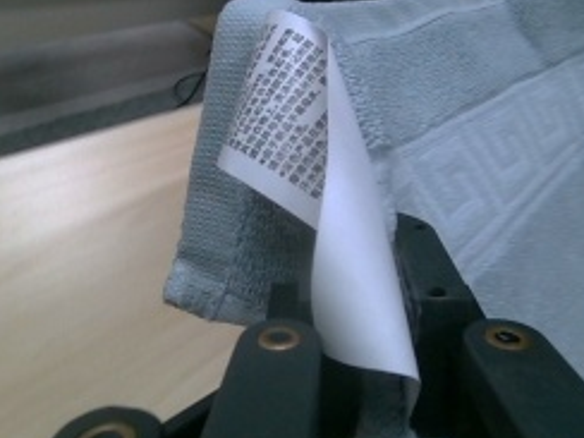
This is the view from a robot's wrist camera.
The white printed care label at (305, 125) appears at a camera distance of 115 millimetres.
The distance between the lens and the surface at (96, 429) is 62 millimetres.
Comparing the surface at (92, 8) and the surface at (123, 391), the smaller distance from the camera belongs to the surface at (123, 391).
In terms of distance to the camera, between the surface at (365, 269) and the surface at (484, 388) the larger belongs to the surface at (365, 269).
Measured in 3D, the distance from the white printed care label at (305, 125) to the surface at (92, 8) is 1610 millimetres.
